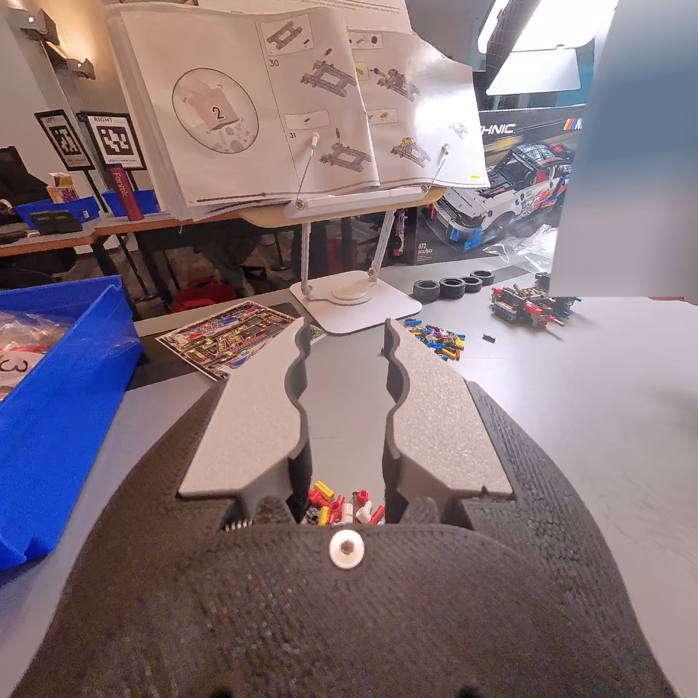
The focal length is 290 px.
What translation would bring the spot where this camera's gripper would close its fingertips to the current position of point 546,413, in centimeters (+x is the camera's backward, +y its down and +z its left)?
(-12.5, 7.6, -18.7)

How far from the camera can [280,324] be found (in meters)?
0.45

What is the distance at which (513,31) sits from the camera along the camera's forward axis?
17.46 inches

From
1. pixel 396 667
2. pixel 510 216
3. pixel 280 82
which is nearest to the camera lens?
pixel 396 667

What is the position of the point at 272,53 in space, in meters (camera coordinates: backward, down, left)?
(-0.335, -0.337, 0.087)

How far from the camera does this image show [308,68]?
344mm

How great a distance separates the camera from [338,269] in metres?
2.24

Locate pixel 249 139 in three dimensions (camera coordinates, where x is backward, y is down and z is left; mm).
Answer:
(-328, -235, 112)

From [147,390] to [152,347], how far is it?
0.10m

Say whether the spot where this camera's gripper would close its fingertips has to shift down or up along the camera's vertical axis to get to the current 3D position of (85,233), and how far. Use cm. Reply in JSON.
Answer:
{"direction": "up", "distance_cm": 47.5}

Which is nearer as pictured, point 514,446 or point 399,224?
point 514,446

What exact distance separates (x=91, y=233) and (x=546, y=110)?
1592mm

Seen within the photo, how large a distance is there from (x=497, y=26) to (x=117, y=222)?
59.19 inches

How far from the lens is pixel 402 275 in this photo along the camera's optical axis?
1.964ft

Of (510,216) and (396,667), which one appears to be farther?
(510,216)

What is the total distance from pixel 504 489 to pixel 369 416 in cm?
22.5

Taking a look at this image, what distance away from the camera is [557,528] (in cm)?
5.7

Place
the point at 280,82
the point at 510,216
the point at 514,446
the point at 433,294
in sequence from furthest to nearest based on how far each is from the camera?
1. the point at 510,216
2. the point at 433,294
3. the point at 280,82
4. the point at 514,446

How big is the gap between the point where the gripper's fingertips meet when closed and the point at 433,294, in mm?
364

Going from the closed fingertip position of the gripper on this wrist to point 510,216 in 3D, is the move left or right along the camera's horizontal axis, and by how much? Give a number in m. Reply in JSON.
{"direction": "right", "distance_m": 0.341}

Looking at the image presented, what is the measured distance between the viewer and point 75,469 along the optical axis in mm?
229

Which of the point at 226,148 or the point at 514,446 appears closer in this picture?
the point at 514,446

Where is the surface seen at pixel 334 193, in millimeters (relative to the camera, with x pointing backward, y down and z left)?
(-375, -199, 18)

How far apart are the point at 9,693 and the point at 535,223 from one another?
0.88 meters

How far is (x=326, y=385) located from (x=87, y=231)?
5.187 ft

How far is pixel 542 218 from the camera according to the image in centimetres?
63.6

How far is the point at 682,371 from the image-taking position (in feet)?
1.03
